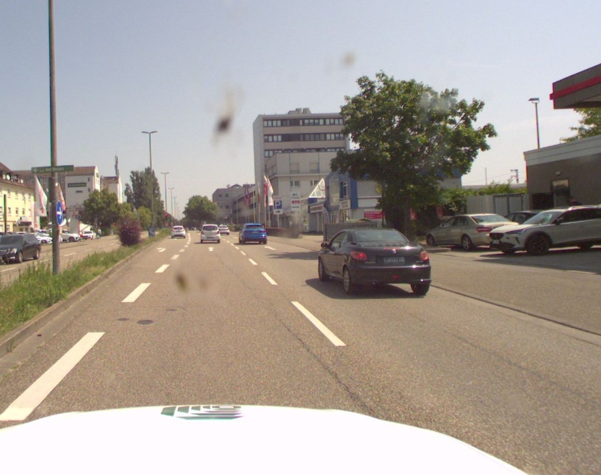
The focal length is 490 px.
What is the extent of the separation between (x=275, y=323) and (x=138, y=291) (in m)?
4.87

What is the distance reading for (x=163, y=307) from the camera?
30.3 feet

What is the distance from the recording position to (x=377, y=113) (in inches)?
899

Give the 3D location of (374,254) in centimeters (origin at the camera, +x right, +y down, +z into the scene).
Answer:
(123, 31, 960)

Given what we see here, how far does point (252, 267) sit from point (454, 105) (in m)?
12.9

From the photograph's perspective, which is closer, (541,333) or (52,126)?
(541,333)

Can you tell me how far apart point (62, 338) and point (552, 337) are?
6.69 meters

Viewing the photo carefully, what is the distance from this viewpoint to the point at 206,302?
32.4 ft

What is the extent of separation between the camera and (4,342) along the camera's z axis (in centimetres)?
565

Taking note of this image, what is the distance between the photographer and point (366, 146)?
22.2 m

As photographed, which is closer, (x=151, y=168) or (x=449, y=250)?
(x=449, y=250)

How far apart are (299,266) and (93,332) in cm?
1218

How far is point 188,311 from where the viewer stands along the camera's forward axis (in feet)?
28.8

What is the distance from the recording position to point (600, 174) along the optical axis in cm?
2456

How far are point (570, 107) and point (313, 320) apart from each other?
1409 centimetres

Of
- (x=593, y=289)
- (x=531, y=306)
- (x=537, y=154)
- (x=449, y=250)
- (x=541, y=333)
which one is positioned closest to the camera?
(x=541, y=333)

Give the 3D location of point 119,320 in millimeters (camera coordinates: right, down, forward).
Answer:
(-3058, 1390, 7833)

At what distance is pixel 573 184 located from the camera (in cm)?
2591

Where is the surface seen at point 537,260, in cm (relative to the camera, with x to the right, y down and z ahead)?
(713, 66, 1754)

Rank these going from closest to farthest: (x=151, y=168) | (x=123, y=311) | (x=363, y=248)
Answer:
(x=123, y=311), (x=363, y=248), (x=151, y=168)

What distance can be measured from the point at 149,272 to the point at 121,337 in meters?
9.90

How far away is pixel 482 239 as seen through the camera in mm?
21002

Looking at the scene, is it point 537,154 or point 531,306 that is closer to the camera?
point 531,306
